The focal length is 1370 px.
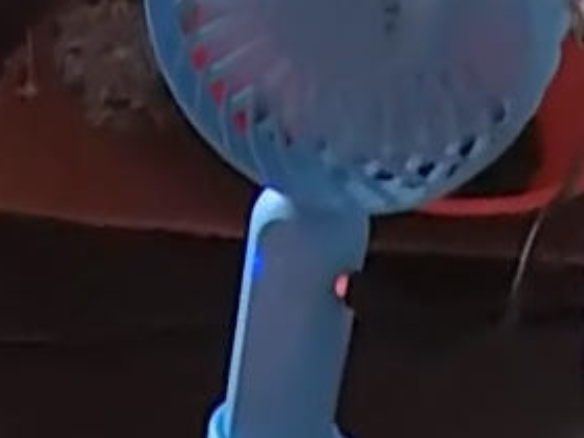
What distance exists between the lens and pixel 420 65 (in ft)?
1.121

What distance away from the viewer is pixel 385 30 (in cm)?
33.3

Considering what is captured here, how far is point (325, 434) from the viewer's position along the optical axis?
403mm

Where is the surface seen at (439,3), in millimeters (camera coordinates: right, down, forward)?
(35, -51, 327)

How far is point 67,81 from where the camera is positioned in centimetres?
65.6

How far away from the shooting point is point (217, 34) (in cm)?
36.9

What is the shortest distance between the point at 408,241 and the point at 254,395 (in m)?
0.170

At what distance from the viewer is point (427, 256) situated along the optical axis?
556 mm

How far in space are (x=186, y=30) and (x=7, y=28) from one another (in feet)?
1.295

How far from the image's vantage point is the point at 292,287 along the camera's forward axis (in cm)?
37.1

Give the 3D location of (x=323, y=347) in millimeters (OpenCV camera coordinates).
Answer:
(9, 36, 385)

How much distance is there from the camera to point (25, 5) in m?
0.736

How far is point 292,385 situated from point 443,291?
17.5 centimetres

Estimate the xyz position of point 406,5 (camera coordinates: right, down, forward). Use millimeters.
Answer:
(27, -51, 326)

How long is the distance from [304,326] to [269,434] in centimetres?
4.2

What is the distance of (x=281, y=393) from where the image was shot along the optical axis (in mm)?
395
